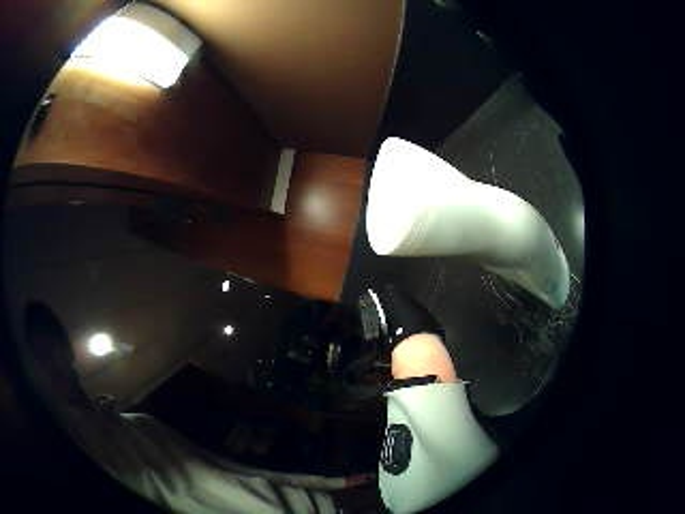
lens-to-point (328, 168) distance - 612 millimeters.
point (324, 174) z-depth - 619 millimeters.
Euclidean distance point (328, 168) to point (324, 174) - 31 millimeters.
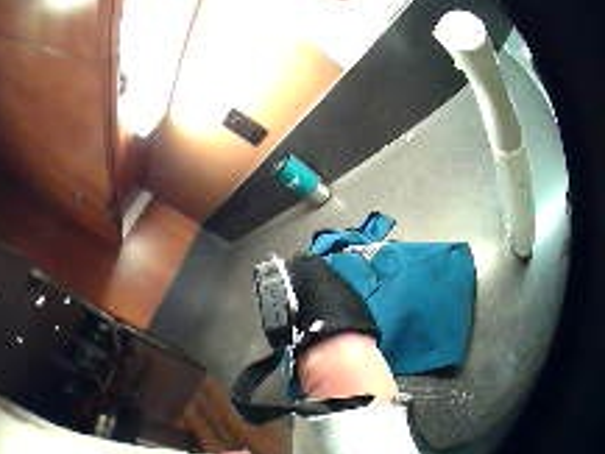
lens-to-point (110, 288) distance - 650 millimeters.
point (369, 115) z-depth - 494 millimeters.
Euclidean distance point (202, 57) to point (269, 90) - 188 millimeters.
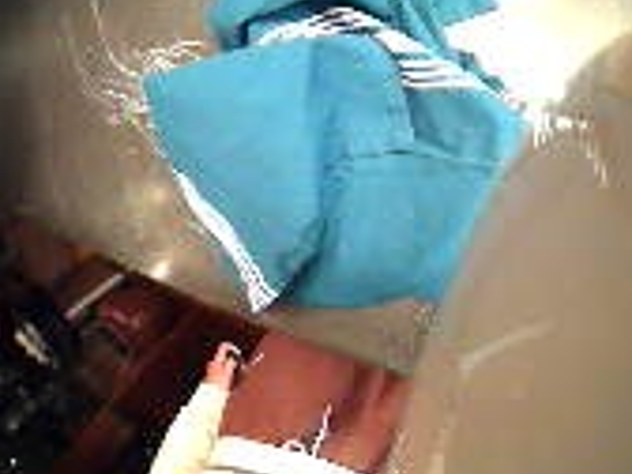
lens-to-point (374, 426) distance - 365 millimeters.
point (366, 415) z-depth - 377 millimeters.
Euclidean distance point (389, 261) to point (400, 272) - 16 millimeters.
